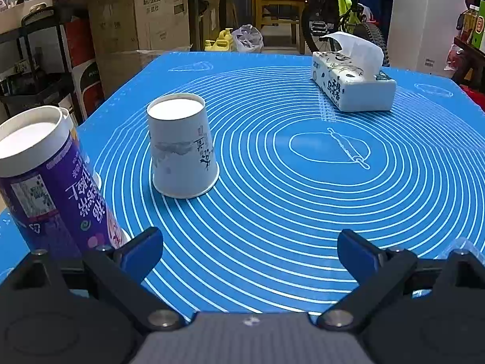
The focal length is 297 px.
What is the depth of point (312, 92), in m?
0.456
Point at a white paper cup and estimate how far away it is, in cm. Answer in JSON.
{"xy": [182, 150], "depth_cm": 24.2}
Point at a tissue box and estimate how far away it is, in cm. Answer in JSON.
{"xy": [353, 82], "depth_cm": 37.6}
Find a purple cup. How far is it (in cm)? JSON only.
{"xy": [49, 188], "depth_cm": 13.0}
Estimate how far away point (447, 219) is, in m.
0.241
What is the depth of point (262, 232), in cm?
23.7
